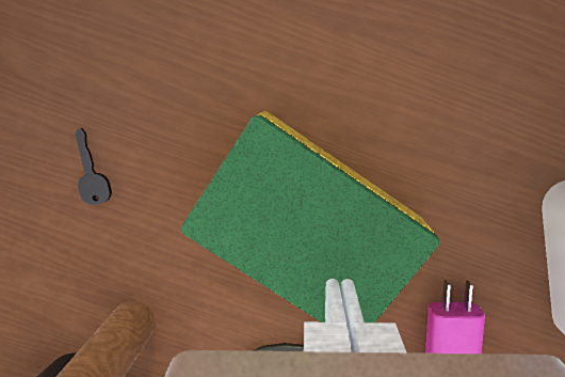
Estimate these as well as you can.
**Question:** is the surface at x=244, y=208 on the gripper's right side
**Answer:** no

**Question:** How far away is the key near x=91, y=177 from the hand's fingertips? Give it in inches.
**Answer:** 6.2

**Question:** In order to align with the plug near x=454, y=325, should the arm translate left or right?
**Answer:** right

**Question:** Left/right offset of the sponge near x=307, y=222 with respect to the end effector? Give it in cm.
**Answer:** left: 1.5

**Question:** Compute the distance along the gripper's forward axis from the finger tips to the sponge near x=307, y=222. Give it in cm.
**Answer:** 1.9

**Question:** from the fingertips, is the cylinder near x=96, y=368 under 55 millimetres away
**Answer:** no

